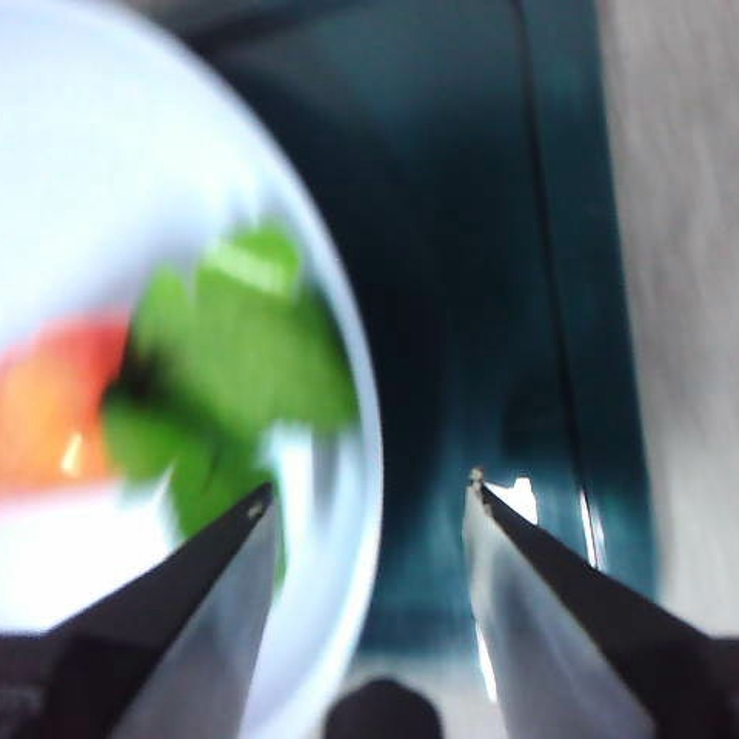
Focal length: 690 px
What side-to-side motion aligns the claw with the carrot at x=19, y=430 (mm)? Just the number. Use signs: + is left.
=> 76
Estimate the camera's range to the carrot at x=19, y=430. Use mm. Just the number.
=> 148
